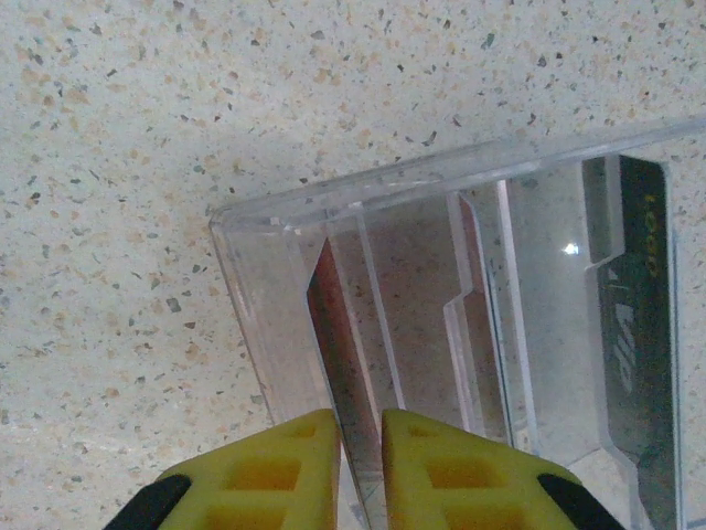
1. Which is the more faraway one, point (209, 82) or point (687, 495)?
point (687, 495)
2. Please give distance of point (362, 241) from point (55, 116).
8.8 centimetres
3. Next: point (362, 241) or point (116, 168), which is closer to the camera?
point (116, 168)
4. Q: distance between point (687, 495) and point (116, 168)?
27.0 centimetres
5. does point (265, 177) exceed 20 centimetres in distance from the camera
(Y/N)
N
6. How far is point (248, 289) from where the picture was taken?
13.0 centimetres
